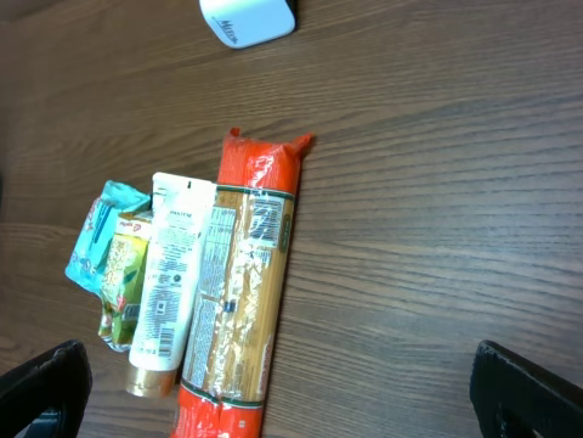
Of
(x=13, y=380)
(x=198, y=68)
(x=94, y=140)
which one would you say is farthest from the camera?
(x=94, y=140)

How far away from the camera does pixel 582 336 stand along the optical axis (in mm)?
260

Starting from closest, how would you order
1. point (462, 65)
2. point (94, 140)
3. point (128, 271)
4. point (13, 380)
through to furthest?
point (13, 380), point (462, 65), point (128, 271), point (94, 140)

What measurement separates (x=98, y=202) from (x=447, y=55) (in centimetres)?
39.7

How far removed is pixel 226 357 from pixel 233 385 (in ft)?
0.08

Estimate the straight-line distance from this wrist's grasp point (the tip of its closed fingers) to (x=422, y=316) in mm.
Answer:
237

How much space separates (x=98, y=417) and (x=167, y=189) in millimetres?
269

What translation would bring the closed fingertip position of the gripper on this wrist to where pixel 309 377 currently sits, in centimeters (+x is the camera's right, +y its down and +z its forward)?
(1.8, 10.0, 23.9)

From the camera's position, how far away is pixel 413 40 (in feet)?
1.15

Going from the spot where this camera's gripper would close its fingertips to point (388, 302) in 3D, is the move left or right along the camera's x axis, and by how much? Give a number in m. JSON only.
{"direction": "right", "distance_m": 0.080}

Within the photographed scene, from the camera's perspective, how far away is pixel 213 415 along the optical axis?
32.8 centimetres

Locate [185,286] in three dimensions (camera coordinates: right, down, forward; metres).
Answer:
(-0.104, 0.066, 0.381)

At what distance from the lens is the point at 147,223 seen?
1.305 ft

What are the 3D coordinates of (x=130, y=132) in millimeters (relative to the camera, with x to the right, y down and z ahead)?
(-207, -112, 498)

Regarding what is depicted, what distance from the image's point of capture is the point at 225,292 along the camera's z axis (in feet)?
1.13

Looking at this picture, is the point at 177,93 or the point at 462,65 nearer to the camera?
the point at 462,65

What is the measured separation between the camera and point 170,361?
0.36 meters

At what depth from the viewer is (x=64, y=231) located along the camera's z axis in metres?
0.52

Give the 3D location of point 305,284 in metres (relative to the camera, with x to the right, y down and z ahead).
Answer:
(0.012, 0.058, 0.351)

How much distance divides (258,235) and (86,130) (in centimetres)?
35.3

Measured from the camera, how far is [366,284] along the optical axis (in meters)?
0.33

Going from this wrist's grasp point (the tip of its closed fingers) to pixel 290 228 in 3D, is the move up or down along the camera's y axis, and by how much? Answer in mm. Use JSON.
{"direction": "up", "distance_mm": 26}

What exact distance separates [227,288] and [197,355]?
6.5 centimetres

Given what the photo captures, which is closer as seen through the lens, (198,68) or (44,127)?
(198,68)

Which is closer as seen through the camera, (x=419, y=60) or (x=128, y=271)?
(x=419, y=60)

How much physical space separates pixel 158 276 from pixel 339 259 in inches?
6.66

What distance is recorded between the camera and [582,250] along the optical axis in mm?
269
